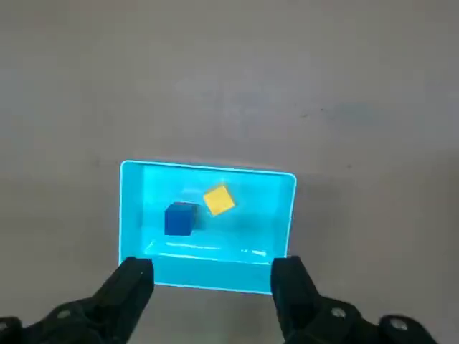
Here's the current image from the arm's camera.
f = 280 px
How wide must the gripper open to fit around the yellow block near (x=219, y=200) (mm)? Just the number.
57
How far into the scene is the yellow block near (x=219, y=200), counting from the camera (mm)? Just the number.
559
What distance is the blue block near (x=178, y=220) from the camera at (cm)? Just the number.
51.7
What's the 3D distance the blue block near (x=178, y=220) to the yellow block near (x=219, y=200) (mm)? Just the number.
92
